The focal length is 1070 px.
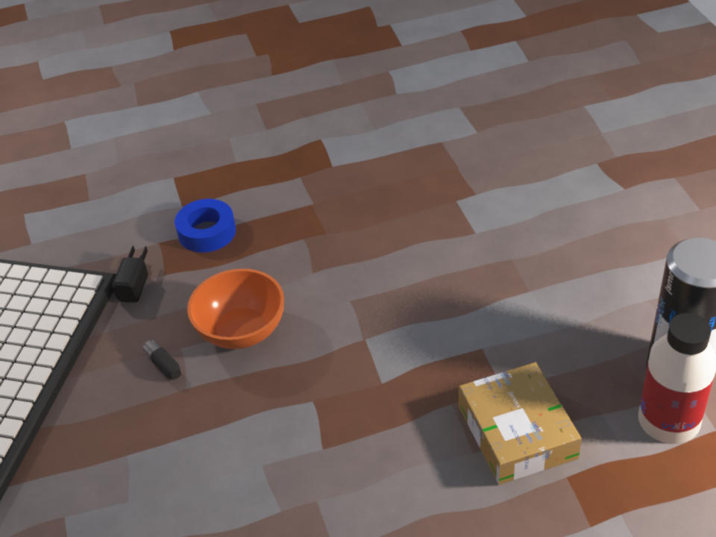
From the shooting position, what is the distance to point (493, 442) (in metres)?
0.827

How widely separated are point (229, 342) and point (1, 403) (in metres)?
0.197

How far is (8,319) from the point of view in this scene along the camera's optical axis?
0.971 m

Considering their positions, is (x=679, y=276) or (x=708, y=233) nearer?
(x=679, y=276)

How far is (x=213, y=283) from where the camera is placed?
0.969 meters

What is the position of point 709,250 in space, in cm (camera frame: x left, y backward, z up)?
(-26.7, -81.1, 1.4)

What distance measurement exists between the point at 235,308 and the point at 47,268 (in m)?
0.192

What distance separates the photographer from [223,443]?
2.882ft

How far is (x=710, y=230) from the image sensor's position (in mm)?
1017

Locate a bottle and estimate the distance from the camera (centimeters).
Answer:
[678,380], 79.6 centimeters

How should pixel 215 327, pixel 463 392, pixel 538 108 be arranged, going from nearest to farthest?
pixel 463 392 → pixel 215 327 → pixel 538 108

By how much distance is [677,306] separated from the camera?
81.6 cm

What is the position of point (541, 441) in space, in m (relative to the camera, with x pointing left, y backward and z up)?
(-0.142, -0.824, -0.134)

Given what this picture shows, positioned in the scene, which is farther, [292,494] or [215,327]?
[215,327]

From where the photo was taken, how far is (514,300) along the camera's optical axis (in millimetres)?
970

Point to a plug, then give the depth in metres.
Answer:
(162, 359), 0.928 metres

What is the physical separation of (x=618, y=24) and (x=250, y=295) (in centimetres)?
59.7

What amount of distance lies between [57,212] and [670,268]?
0.621 m

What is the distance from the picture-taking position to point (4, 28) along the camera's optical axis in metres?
1.360
